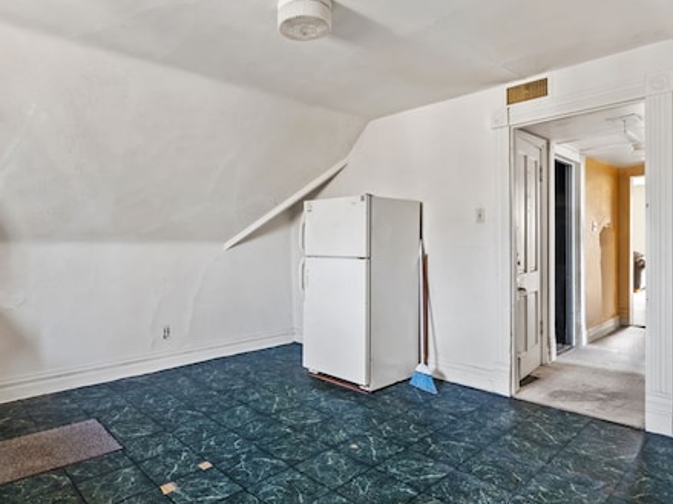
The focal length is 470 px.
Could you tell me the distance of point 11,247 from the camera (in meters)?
3.43

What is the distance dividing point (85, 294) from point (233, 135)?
5.99ft

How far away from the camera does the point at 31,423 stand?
3006 millimetres

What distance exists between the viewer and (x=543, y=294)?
15.1 feet

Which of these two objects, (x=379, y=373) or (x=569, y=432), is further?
(x=379, y=373)

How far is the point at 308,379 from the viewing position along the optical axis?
4060 mm

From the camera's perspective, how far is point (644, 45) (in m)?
2.95

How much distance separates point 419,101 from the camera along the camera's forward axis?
3953 mm

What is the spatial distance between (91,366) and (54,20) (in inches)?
107

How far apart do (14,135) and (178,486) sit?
2299mm

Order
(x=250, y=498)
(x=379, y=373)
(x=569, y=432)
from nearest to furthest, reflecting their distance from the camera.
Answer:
(x=250, y=498)
(x=569, y=432)
(x=379, y=373)

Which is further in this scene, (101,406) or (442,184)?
(442,184)

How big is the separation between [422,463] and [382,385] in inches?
48.6

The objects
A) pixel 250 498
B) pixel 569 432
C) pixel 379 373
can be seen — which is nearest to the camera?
pixel 250 498

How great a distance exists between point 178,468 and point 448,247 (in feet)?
8.66

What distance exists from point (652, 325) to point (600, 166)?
3.70 metres

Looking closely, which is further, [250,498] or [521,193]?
[521,193]

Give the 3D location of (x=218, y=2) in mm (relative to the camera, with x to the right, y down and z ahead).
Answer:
(-570, -1198, 2214)

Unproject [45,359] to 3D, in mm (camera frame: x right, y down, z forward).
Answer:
(-2314, 852, 3602)

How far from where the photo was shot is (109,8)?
2.22 metres

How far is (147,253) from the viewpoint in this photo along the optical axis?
13.8 ft

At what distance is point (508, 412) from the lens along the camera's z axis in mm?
3353

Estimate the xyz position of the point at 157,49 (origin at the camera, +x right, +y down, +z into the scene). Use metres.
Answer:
(-1.07, -1.20, 2.72)
